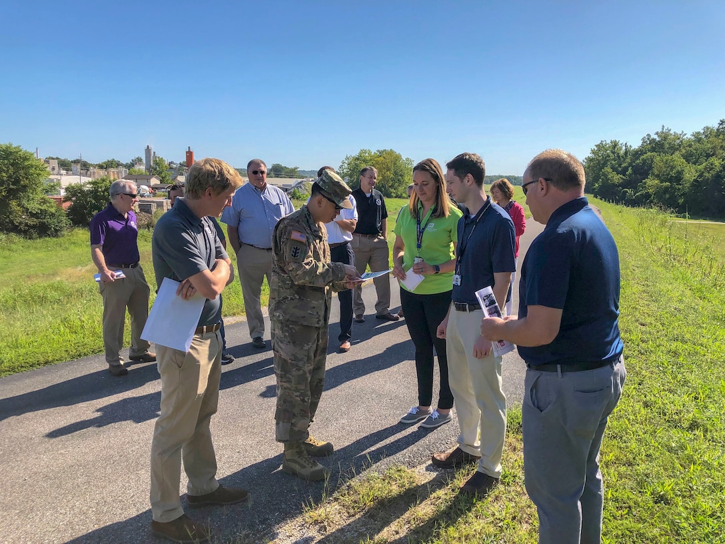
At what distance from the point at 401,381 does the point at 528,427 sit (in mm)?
2765

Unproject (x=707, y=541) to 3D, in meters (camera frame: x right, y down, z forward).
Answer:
(1.93, 1.50, 2.41)

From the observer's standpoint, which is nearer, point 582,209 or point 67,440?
point 582,209

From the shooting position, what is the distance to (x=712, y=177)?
55.6 meters

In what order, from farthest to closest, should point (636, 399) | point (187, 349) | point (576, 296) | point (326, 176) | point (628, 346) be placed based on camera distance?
point (628, 346)
point (636, 399)
point (326, 176)
point (187, 349)
point (576, 296)

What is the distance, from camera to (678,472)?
9.64ft

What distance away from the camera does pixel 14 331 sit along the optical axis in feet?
18.9

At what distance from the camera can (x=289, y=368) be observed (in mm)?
2881

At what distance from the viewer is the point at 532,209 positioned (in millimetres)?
1898

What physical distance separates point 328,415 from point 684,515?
260 cm

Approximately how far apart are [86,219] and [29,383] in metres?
38.3

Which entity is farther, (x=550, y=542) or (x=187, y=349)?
(x=187, y=349)

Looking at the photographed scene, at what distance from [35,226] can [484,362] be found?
39.2 m

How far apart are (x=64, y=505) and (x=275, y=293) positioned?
1.87 meters

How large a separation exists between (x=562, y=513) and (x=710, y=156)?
8894cm

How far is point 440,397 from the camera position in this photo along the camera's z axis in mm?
3721

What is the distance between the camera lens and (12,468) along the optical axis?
10.1ft

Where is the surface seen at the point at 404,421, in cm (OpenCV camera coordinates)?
(37, 130, 374)

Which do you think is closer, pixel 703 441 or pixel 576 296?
pixel 576 296

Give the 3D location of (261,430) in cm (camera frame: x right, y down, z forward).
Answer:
(-85, 133, 363)

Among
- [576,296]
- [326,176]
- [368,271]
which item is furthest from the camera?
[368,271]

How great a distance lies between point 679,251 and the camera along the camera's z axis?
14898mm

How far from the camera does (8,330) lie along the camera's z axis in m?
5.81
